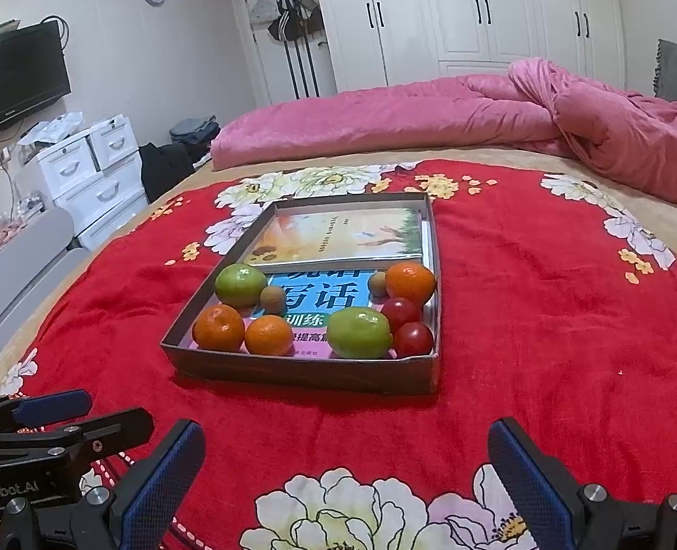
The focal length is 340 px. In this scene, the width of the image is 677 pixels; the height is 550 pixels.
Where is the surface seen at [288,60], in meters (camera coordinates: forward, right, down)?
(2.987, -0.515, -2.214)

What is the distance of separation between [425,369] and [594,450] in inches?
5.07

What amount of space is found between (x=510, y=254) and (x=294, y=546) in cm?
33.1

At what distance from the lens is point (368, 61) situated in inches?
92.05

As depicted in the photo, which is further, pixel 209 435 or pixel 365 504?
pixel 209 435

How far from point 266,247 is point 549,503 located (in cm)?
40.2

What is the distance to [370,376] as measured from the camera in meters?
0.22

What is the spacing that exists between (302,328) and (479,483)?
7.60 inches

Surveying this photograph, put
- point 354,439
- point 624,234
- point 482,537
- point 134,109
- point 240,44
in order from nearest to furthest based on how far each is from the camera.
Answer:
point 482,537 → point 354,439 → point 624,234 → point 134,109 → point 240,44

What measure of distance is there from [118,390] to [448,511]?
299mm

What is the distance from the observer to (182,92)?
223.2 cm

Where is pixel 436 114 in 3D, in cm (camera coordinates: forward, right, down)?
(74.7, 23.1, -39.9)

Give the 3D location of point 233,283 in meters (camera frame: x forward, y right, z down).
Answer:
(0.324, -0.103, 0.007)

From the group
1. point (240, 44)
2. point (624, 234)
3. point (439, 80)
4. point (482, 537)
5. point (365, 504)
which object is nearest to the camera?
point (482, 537)

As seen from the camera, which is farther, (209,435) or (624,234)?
(624,234)

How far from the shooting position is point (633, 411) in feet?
0.51

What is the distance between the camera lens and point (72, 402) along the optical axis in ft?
0.53

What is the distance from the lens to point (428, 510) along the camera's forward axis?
0.500ft

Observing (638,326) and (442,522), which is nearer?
(442,522)

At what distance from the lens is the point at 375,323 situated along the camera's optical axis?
0.23 m

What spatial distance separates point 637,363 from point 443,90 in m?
1.17

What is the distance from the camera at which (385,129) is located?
76.4 centimetres

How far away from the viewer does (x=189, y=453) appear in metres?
0.09
